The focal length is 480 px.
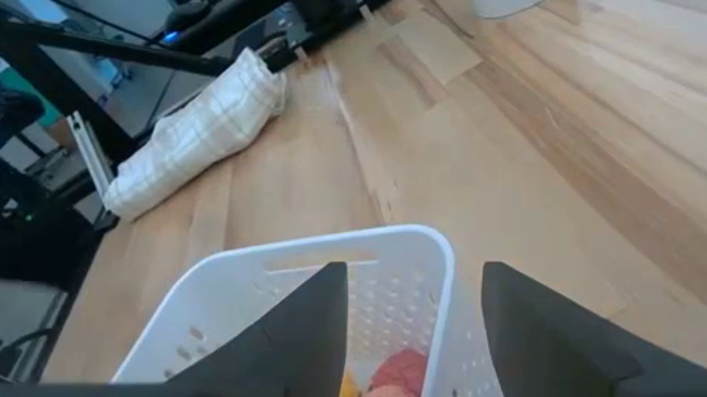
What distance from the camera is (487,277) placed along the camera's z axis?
0.10 meters

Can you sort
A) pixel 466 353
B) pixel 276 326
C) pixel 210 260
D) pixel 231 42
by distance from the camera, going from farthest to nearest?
pixel 231 42
pixel 210 260
pixel 466 353
pixel 276 326

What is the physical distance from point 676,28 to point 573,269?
0.665ft

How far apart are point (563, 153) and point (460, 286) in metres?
0.17

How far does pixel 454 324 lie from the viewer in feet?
0.47

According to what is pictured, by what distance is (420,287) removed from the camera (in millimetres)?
193

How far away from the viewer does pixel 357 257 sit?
198 mm

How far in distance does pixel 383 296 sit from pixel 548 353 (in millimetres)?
142

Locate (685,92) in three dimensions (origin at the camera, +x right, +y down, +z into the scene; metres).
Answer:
(0.192, -0.061, 0.267)

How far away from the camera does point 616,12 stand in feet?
1.18

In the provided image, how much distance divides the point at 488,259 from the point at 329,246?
0.10 m

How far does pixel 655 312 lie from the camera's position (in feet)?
0.64

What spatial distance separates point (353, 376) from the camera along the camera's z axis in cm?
25.2

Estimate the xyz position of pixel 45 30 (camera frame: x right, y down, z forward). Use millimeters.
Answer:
(-408, -223, 651)

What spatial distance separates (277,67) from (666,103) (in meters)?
0.55

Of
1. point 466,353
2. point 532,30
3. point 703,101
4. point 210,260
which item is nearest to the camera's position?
point 466,353

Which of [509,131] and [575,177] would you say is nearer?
[575,177]

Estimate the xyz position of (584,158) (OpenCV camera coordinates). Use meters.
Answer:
(0.135, -0.023, 0.274)

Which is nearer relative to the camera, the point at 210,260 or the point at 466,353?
the point at 466,353

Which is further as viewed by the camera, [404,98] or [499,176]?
[404,98]

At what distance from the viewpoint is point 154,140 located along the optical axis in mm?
656

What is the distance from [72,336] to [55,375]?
43mm

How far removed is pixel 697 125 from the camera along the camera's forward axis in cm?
24.7
